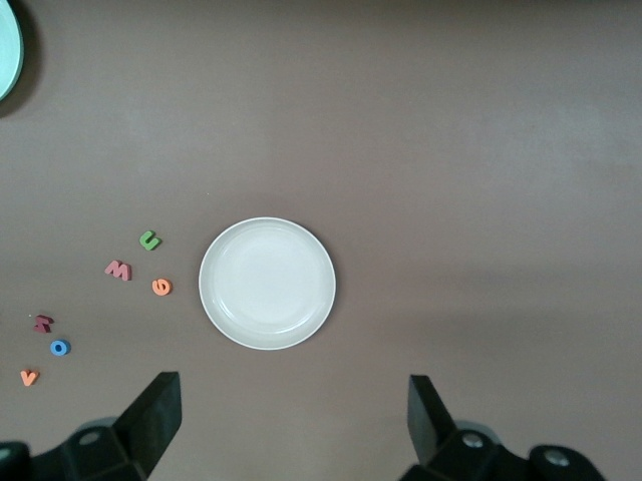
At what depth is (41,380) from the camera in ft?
2.024

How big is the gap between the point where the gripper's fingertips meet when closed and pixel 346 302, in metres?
0.431

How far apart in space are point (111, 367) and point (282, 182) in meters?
0.400

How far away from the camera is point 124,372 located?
0.613 meters

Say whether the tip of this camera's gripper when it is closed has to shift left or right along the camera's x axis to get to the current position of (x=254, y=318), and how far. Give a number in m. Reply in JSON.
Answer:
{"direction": "left", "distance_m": 0.095}

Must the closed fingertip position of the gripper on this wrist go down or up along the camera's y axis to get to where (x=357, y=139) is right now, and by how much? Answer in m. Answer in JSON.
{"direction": "up", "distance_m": 0.207}

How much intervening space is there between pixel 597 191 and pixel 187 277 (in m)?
0.622

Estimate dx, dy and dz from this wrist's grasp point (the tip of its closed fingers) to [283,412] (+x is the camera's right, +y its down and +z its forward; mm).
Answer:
(-53, 213, 455)

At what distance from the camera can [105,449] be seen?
0.334ft

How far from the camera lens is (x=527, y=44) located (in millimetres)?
536

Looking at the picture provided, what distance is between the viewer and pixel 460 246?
0.577m

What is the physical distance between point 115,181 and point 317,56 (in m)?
0.345

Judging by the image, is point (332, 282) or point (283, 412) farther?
point (283, 412)

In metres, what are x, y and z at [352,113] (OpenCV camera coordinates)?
(0.041, -0.183, 0.552)

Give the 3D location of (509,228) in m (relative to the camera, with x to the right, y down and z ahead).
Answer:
(0.275, -0.019, 0.572)

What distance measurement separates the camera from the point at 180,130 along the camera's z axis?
0.558 m

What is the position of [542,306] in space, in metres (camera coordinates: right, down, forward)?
(0.334, 0.098, 0.588)

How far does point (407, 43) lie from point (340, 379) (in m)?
0.506

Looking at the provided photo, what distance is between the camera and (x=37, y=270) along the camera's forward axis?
59.1cm

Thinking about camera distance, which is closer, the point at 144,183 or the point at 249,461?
the point at 144,183

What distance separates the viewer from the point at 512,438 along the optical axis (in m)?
0.618

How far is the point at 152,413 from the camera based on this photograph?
0.410 feet

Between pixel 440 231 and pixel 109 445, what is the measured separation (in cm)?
52.9

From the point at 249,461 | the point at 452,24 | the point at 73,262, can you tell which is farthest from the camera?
the point at 249,461

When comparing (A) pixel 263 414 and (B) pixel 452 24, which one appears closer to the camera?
(B) pixel 452 24

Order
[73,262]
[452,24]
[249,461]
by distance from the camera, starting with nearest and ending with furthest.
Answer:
1. [452,24]
2. [73,262]
3. [249,461]

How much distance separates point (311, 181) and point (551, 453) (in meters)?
0.496
